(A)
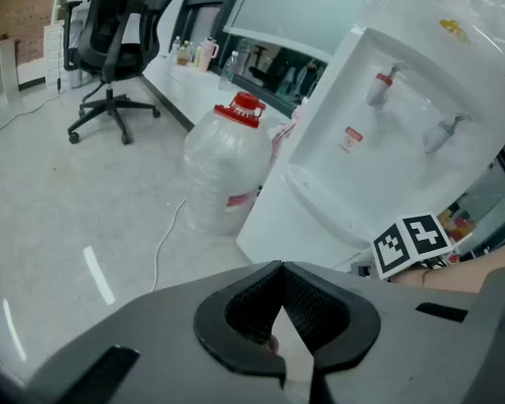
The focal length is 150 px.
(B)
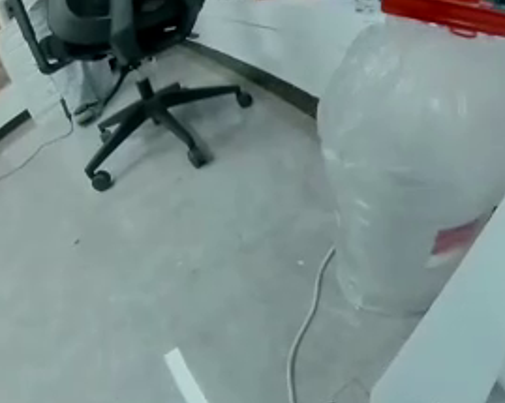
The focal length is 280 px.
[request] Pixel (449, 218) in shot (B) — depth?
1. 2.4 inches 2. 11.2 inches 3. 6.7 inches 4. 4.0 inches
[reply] 2. 11.2 inches
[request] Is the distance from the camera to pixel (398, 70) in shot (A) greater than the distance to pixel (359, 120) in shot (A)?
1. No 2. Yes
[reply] 1. No
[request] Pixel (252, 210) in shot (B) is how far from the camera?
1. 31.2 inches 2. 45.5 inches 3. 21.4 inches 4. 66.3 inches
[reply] 1. 31.2 inches
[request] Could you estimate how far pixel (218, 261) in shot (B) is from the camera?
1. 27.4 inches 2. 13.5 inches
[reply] 1. 27.4 inches
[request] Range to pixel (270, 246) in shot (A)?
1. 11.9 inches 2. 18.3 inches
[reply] 2. 18.3 inches
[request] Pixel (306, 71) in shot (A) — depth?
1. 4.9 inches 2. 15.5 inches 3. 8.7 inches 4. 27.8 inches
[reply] 4. 27.8 inches
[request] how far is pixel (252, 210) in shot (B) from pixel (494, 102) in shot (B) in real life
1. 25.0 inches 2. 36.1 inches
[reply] 1. 25.0 inches
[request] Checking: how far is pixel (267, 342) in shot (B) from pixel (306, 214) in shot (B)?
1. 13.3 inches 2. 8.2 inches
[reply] 1. 13.3 inches
